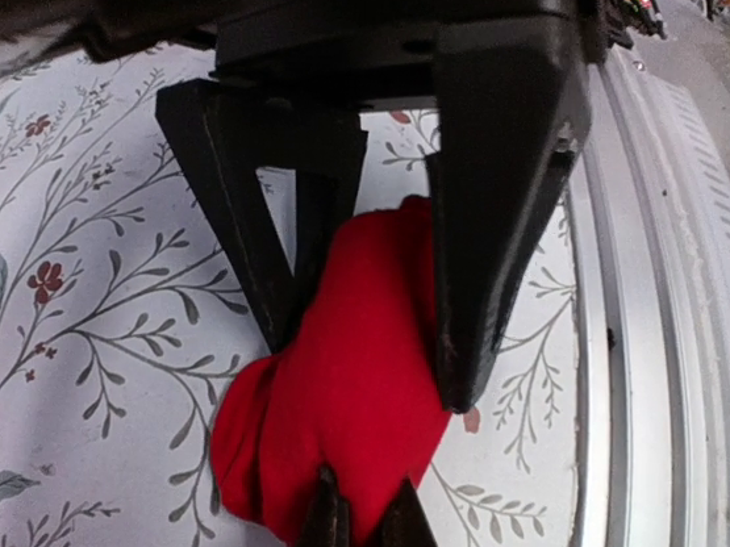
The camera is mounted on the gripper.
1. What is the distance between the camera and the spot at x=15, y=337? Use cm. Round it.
around 12 cm
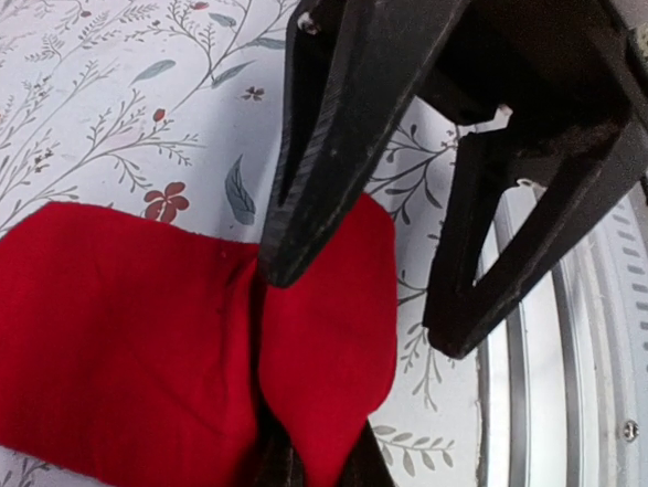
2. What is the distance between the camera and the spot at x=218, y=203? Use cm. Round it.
around 13 cm
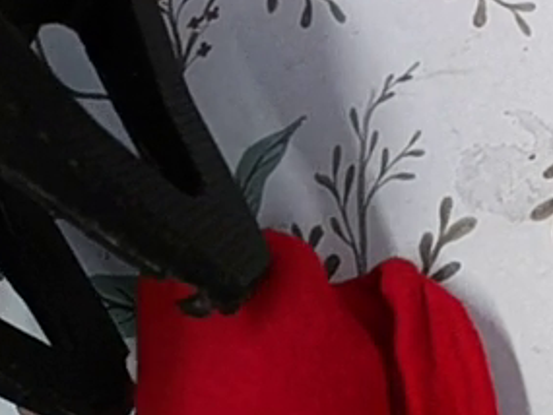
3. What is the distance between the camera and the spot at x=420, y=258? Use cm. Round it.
around 12 cm
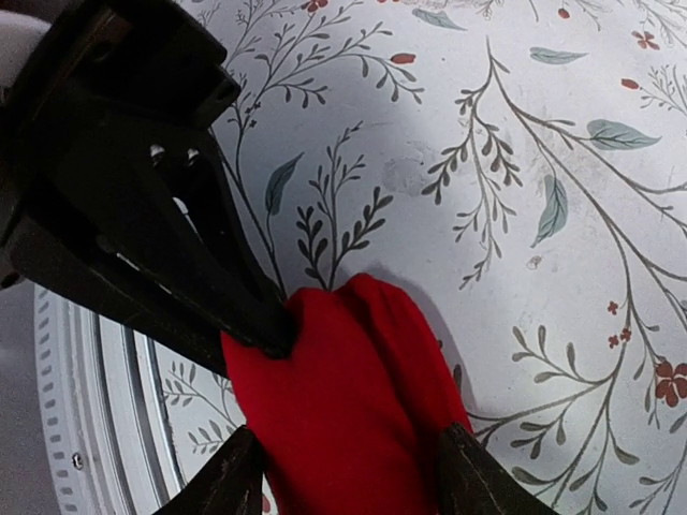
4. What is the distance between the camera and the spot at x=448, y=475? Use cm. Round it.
around 8 cm
